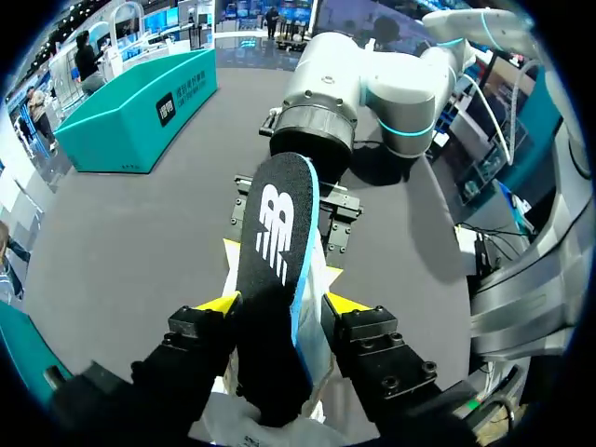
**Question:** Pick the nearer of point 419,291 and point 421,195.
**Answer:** Point 419,291

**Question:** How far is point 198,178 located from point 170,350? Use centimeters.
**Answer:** 27.8 centimetres

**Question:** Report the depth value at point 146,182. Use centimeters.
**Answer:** 27.1 centimetres

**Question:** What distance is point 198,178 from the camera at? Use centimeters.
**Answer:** 28.7 centimetres

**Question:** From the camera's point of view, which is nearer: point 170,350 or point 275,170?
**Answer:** Point 170,350

